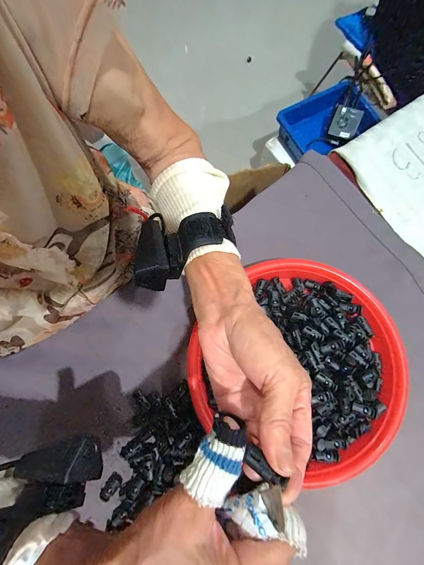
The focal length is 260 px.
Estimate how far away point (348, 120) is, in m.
0.70
